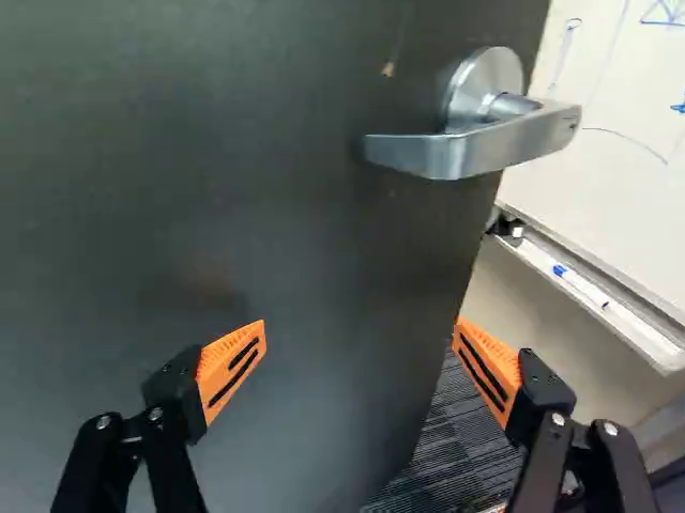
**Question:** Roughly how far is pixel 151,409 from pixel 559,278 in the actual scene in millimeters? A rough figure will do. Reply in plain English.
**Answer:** 676 millimetres

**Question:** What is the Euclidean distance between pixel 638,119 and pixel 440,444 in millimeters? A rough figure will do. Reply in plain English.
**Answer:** Approximately 986 millimetres.

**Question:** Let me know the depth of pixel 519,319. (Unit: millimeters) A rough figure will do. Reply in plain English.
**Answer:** 868 millimetres or so.

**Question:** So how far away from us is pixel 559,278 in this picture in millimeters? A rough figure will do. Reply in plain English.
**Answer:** The depth is 533 millimetres.

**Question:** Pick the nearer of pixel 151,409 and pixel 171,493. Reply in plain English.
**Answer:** The closer one is pixel 171,493.

